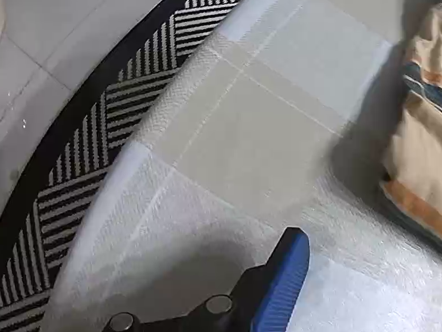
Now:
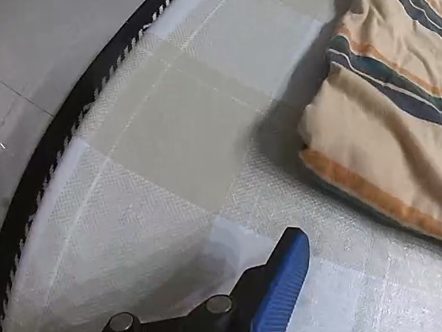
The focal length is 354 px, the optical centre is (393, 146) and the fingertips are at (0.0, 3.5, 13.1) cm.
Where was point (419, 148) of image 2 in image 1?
out of view
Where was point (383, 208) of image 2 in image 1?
out of view
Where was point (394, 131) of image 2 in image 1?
out of view
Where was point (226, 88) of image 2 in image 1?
[300, 104]
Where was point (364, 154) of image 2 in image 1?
out of view
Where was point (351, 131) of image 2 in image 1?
[431, 165]
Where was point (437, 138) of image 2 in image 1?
out of view
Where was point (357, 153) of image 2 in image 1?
[436, 187]
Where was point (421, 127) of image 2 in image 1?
out of view
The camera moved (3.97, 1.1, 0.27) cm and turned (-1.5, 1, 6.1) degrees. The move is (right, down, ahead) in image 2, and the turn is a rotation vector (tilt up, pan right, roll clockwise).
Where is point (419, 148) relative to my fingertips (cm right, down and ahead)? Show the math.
Match in image 1: out of view, so can't triangulate
Estimated depth ~ 21.3 cm
Right of the camera = (x - centre x) * depth / focal length = (419 - 393) * 21.3 / 354 = 1.6 cm
Down from the camera = (y - centre y) * depth / focal length = (148 - 146) * 21.3 / 354 = 0.1 cm
Offset = (right, down, depth) - fingertips = (1.6, 0.1, 21.3) - (0.0, 3.5, 13.1) = (1.6, -3.4, 8.2) cm
Between the fingers? no
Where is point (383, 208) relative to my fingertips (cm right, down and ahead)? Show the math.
Match in image 1: out of view, so can't triangulate
Estimated depth ~ 19.0 cm
Right of the camera = (x - centre x) * depth / focal length = (383 - 393) * 19.0 / 354 = -0.5 cm
Down from the camera = (y - centre y) * depth / focal length = (208 - 146) * 19.0 / 354 = 3.3 cm
Offset = (right, down, depth) - fingertips = (-0.5, 3.3, 19.0) - (0.0, 3.5, 13.1) = (-0.5, -0.2, 5.9) cm
Between the fingers? no
